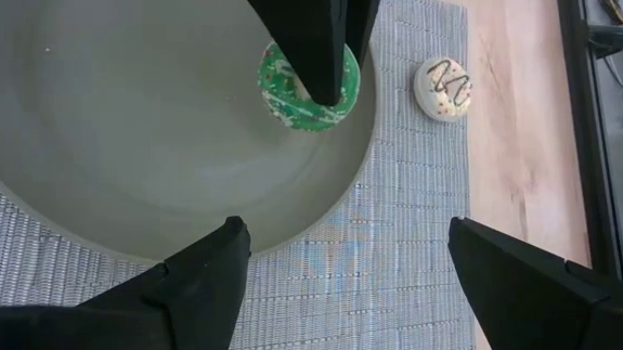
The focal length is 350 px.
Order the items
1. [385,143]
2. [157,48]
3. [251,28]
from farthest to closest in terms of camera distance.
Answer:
[385,143]
[251,28]
[157,48]

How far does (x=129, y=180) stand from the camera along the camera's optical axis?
6.50 inches

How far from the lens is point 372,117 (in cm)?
20.7

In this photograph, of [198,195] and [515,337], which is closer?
[515,337]

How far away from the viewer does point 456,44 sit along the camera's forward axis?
0.287 m

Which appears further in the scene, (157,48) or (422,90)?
(422,90)

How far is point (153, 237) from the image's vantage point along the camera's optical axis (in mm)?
157

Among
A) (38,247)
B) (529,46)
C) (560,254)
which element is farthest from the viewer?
(529,46)

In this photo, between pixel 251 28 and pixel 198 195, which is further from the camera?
pixel 251 28

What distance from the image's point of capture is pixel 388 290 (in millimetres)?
226

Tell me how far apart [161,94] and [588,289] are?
18.1cm

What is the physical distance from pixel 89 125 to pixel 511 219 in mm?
305

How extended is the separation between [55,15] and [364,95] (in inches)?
6.29

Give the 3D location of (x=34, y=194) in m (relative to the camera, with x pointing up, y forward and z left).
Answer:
(-0.007, 0.136, 0.106)

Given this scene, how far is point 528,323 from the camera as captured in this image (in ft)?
0.239

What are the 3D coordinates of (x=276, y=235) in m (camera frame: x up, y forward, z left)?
(-0.030, 0.177, 0.017)

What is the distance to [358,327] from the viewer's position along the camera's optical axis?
213mm

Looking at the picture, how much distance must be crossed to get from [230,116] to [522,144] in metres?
0.263

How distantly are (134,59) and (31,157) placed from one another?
0.211 ft

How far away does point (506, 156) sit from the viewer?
0.978 feet

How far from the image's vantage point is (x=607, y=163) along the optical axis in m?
0.341

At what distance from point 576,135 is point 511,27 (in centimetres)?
13.0

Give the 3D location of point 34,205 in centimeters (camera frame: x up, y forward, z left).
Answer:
(-1.1, 13.1, 10.3)
